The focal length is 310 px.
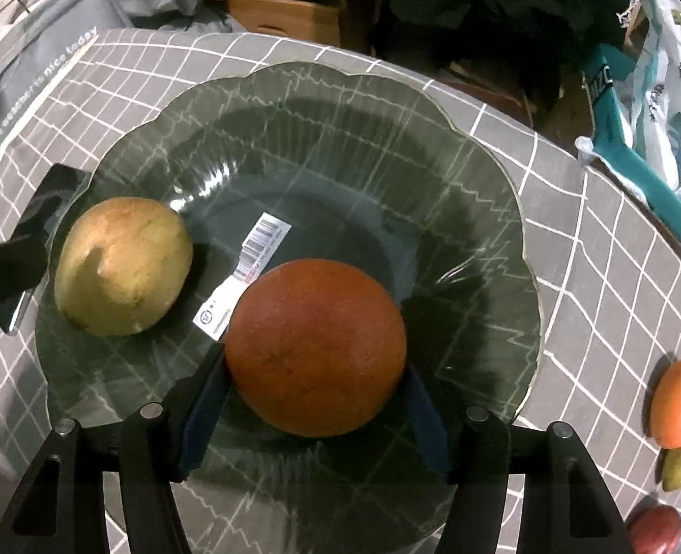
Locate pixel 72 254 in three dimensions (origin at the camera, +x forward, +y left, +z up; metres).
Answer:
(0.104, 0.121, 0.010)

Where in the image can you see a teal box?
[657,156]

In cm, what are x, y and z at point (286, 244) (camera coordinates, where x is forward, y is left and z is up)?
(16.5, 2.9, 1.7)

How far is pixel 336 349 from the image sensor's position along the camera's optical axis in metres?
0.09

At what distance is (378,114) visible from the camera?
0.444 ft

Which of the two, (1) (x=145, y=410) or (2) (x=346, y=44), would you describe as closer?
(1) (x=145, y=410)

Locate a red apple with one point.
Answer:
(654, 535)

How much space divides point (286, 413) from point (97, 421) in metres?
0.14

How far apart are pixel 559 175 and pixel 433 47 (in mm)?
521

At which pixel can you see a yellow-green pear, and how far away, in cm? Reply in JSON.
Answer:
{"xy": [123, 268], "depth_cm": 11.4}

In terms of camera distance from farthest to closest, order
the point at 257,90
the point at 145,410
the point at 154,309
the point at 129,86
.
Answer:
the point at 129,86
the point at 257,90
the point at 154,309
the point at 145,410

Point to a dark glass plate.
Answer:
[326,110]

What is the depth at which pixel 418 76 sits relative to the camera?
0.18 meters

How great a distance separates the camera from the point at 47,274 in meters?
0.12

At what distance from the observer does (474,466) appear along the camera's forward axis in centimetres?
5.7

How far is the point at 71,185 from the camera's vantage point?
0.19 meters

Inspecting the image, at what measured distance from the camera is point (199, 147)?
6.84 inches

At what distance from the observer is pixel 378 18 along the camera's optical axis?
50.1 cm

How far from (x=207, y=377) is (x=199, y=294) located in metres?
0.09

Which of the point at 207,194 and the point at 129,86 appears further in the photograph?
the point at 129,86

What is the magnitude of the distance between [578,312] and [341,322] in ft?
0.43
